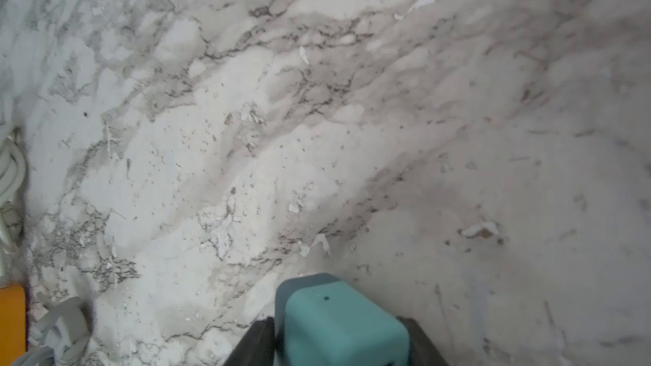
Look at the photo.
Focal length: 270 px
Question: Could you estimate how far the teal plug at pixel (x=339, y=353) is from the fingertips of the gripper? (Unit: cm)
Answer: 3 cm

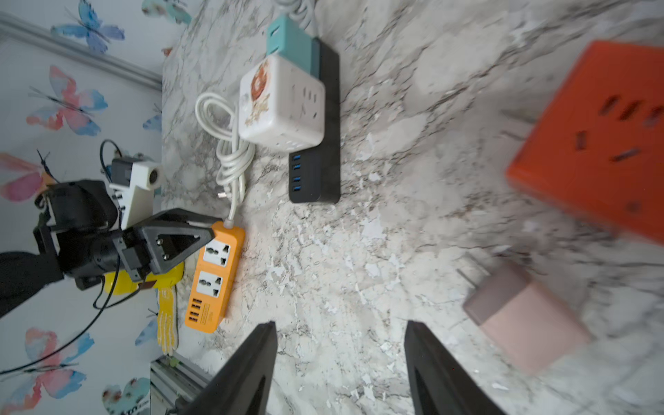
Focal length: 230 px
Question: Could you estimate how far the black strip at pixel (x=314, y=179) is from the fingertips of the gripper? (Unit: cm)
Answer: 16 cm

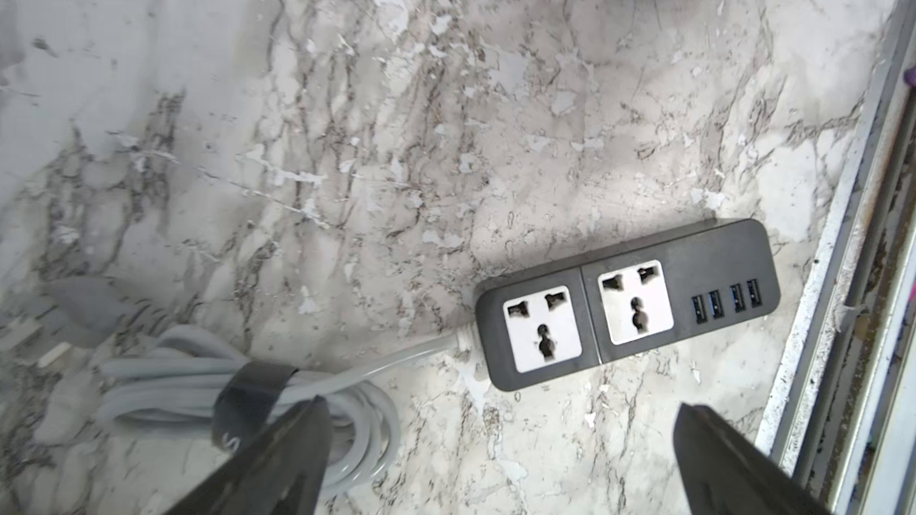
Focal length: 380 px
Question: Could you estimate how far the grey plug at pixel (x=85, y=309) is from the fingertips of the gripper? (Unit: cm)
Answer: 24 cm

